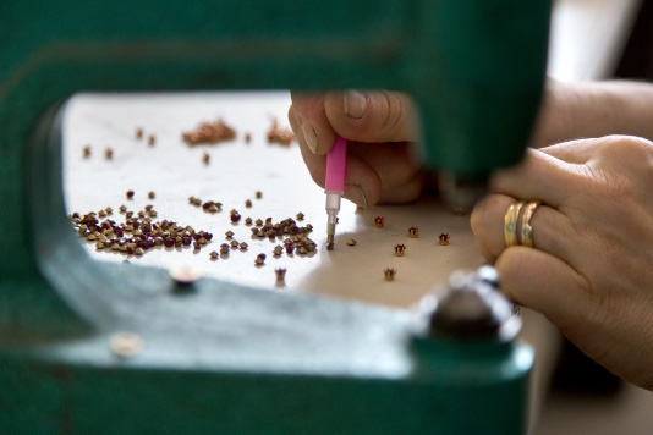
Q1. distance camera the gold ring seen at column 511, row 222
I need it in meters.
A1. 0.582 m

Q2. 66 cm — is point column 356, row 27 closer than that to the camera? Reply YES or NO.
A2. YES

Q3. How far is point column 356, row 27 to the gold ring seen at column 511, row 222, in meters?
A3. 0.144 m

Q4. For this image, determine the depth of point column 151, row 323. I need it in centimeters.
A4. 50.5 cm

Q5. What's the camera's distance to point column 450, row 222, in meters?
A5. 0.665 m

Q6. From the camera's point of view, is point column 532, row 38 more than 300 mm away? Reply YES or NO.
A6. YES

